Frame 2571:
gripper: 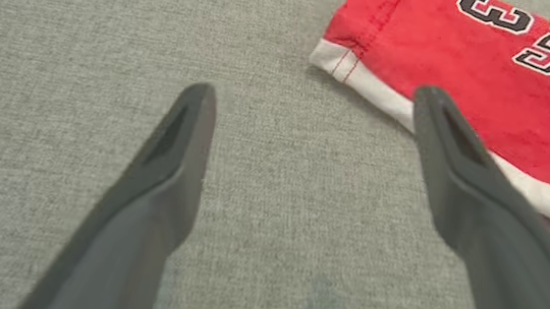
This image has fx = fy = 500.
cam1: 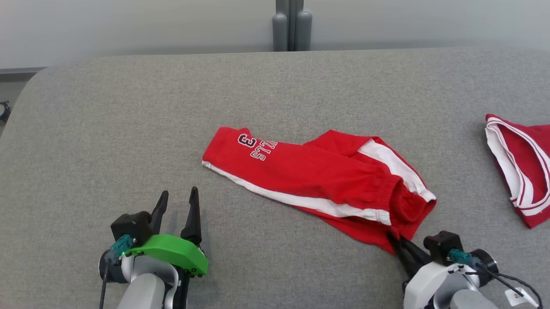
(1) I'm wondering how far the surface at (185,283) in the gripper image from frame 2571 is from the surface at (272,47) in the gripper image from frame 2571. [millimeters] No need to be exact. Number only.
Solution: 103
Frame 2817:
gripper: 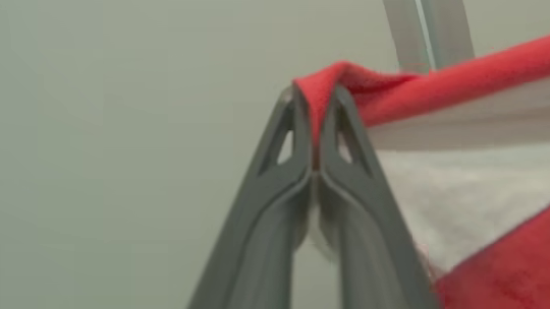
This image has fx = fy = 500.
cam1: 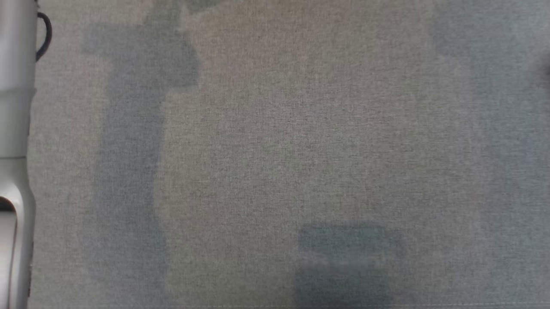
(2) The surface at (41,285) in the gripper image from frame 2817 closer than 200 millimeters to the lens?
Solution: No
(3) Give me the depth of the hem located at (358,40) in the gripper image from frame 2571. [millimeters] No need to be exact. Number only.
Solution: 197
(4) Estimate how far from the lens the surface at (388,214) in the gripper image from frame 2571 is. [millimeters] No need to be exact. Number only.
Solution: 174
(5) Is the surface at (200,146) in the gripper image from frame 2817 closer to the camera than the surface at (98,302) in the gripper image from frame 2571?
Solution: No
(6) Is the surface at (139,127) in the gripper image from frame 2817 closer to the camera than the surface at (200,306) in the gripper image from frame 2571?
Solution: No
